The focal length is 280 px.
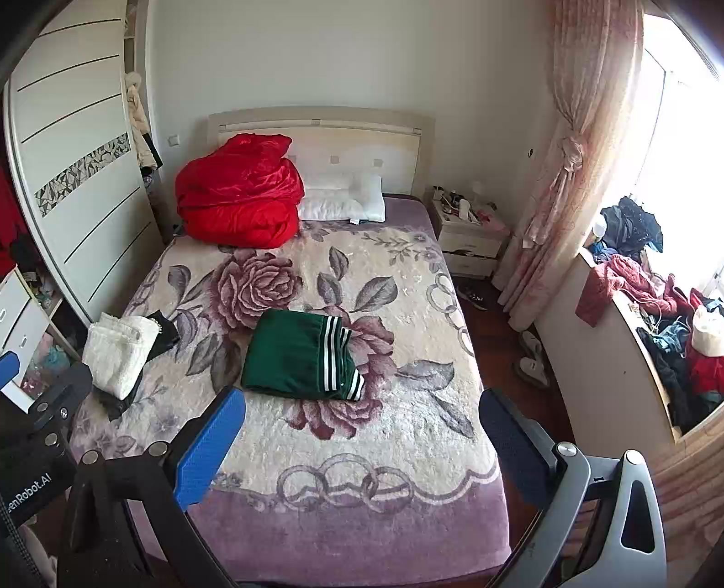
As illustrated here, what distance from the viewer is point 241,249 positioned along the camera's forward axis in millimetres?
1226

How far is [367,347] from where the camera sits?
931 mm

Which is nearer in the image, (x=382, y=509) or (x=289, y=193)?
(x=382, y=509)

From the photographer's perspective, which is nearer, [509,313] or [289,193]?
[289,193]

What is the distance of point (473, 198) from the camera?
1.911 meters

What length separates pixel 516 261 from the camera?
1775 mm

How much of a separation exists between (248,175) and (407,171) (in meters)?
1.000

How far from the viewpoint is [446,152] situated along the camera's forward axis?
5.530ft

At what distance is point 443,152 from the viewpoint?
168.8 cm

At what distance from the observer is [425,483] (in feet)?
2.025

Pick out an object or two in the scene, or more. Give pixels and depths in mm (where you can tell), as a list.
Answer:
- curtain (564, 158)
- nightstand (471, 235): 1738 mm

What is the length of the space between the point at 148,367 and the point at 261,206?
0.810 m

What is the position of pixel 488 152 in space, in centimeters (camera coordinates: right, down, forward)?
(87.5, -100.4, 167.7)

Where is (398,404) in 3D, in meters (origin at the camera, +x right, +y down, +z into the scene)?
(0.105, 0.323, 0.787)

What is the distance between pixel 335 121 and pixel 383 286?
3.522 ft

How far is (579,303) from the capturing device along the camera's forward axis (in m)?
1.302

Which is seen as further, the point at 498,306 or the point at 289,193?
the point at 498,306

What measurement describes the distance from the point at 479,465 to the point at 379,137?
168.1 cm
